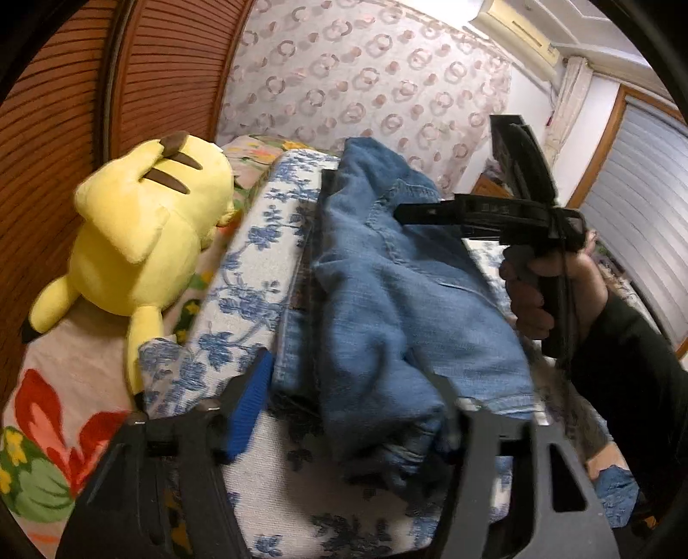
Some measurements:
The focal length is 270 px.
Query: What distance separates point (381,367) from the camera?
Result: Its depth is about 97 mm.
Query: I'm checking: point (422,384) further than 50 mm from the camera? Answer yes or no.
Result: Yes
Query: Say whether point (363,270) sits closer to the lens than point (377,397) does. Answer yes or no.
Result: No
Query: Give the depth of point (163,298) relative to the camera.
Result: Estimated at 336 mm.
Query: From where this photo was taken, how far away is point (326,370)?
Result: 105 mm, roughly.
Query: does point (392,452) exceed 38 mm in distance from the camera
Answer yes or no.
Result: Yes
Query: What distance is there between point (422,384) and point (163,298)?
Result: Best guess: 380 mm.
